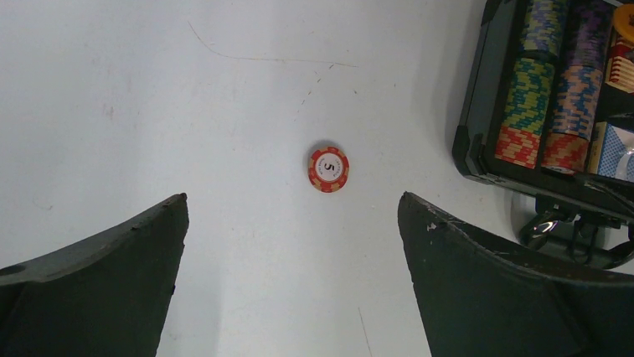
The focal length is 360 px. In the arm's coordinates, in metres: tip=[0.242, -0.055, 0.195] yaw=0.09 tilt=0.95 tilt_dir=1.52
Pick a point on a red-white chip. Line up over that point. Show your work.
Red-white chip: at (328, 164)
Spot straight below the gripper: (253, 190)
Gap right in the image ≈ 0.070 m
Gap up in the image ≈ 0.024 m
Image right, in the arm's axes = (cos(yaw), sin(yaw)) = (cos(0.09), sin(0.09)) = (0.996, 0.090)
Image up, in the arm's axes = (-sin(yaw), cos(yaw)) = (-0.090, 0.996)
Move = gap right × image right + gap up × image up = 0.070 × (0.996, 0.090) + 0.024 × (-0.090, 0.996) = (0.068, 0.030) m
New position = tip + move = (0.242, -0.055) + (0.068, 0.030) = (0.310, -0.025) m
Distance to move = √(0.068² + 0.030²) = 0.074 m
Lined up already (within 0.02 m)? 0.074 ≥ 0.02, so no
